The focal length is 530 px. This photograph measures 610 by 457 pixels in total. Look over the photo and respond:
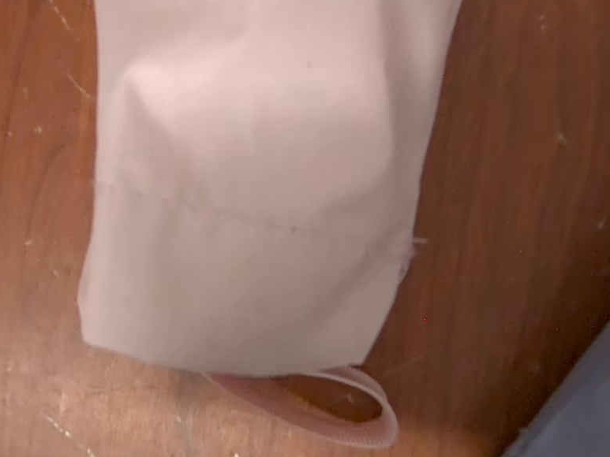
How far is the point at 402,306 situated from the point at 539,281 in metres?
0.03

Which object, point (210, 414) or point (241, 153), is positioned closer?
point (241, 153)

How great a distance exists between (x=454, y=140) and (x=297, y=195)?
0.05 metres

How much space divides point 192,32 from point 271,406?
0.272ft

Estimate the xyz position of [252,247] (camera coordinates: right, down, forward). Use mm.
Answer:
(-11, 3, 99)

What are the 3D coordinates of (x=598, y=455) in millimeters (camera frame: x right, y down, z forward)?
(57, 42, 113)

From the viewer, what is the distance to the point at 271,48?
9.0cm

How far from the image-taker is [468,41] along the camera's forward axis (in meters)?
0.12

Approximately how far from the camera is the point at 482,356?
0.13 m

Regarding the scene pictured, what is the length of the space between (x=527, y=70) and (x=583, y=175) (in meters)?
0.03

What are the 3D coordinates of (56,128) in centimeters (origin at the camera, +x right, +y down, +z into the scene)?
(-6.0, -2.3, 12.1)

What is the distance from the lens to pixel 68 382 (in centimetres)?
13.0

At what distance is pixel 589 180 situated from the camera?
0.13 metres

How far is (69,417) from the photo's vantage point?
0.13 m

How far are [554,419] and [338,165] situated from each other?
0.07 m

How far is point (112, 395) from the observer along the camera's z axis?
0.431ft

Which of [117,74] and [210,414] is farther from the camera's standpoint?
[210,414]

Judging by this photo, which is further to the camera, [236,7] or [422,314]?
[422,314]

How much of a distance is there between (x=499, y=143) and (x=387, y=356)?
0.172ft

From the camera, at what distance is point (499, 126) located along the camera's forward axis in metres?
0.13

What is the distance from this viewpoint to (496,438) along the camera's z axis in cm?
13.6
